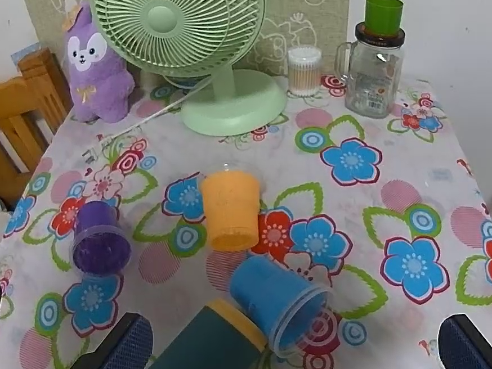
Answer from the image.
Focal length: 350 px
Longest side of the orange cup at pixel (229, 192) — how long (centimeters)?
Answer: 8.8
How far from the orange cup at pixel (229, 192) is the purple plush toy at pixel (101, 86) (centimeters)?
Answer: 35.1
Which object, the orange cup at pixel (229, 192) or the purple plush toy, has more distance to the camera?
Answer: purple plush toy
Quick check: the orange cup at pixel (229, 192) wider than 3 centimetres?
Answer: Yes.
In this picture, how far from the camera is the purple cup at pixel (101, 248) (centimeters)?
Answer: 35.0
